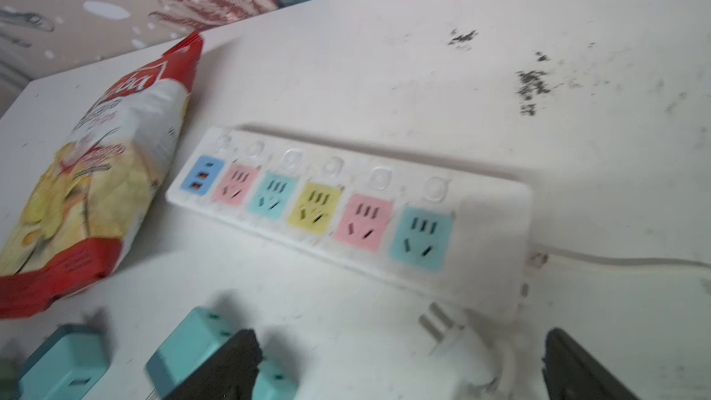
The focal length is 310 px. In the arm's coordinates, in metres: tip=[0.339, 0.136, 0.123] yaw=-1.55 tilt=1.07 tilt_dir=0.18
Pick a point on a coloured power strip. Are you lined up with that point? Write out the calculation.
Coloured power strip: at (430, 227)
Spot straight below the gripper: (443, 358)
Error right in the picture ≈ -0.002 m
Error up in the picture ≈ 0.068 m
Picture right, in the arm's axes = (cos(yaw), sin(yaw)) = (cos(-1.55), sin(-1.55)) = (0.021, -1.000)
Picture up, in the arm's axes = (-sin(yaw), cos(yaw)) = (1.000, 0.021)
Move = error right × picture right + error up × picture up = -0.002 × (0.021, -1.000) + 0.068 × (1.000, 0.021) = (0.068, 0.003) m
Target = tip + move = (0.339, 0.136) + (0.068, 0.003) = (0.407, 0.139) m
Length of the move = √(0.068² + 0.003²) = 0.068 m
Lined up (within 0.02 m)? 0.068 ≥ 0.02, so no
